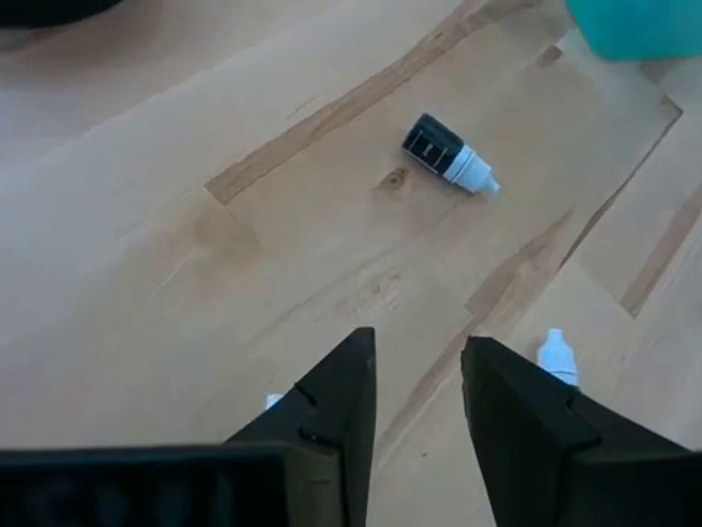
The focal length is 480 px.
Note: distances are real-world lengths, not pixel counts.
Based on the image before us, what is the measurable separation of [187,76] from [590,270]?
0.21 m

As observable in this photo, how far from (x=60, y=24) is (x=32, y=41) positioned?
14 mm

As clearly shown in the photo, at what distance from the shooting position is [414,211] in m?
0.21

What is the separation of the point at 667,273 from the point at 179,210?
0.24 m

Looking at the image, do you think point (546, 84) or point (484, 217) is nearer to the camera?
point (484, 217)

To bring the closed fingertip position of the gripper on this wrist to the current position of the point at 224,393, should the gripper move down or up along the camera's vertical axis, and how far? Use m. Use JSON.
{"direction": "down", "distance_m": 0.025}

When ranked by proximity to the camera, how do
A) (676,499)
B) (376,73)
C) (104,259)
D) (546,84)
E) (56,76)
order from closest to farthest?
1. (676,499)
2. (104,259)
3. (56,76)
4. (376,73)
5. (546,84)

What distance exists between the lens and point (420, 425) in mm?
180

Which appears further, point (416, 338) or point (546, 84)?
point (546, 84)

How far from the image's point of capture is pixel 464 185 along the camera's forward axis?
0.718 feet

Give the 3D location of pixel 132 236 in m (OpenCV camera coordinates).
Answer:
(-0.081, -0.010, 0.180)

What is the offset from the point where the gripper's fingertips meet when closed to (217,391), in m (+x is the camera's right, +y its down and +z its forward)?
(-0.064, 0.025, 0.059)

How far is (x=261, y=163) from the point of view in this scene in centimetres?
20.4

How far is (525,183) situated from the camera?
9.30 inches

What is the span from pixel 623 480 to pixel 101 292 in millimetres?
169

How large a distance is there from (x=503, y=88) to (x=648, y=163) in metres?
0.10

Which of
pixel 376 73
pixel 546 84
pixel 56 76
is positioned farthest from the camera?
pixel 546 84

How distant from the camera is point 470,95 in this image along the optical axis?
0.816 ft

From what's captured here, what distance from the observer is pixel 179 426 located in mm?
161

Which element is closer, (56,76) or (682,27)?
(56,76)

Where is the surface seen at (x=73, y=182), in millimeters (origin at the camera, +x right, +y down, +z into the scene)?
(-103, -30, 182)

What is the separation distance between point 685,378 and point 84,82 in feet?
0.98

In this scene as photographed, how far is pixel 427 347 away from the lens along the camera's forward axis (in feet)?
0.63

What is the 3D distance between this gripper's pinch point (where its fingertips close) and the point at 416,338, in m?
0.09

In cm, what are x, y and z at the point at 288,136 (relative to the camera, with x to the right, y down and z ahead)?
(-2.7, -5.6, 21.2)

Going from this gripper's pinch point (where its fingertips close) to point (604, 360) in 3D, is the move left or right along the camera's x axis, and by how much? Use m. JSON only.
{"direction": "right", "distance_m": 0.100}

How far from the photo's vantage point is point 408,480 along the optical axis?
171 mm
